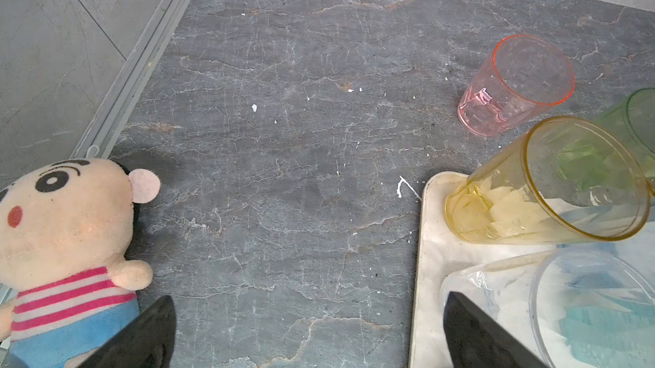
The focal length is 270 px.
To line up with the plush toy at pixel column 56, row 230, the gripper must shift left.
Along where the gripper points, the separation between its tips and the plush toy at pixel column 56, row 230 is 0.104m.
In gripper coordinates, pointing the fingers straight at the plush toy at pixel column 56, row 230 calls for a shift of 0.197m to the left and 0.053m down.
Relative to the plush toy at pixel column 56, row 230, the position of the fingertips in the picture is lower.
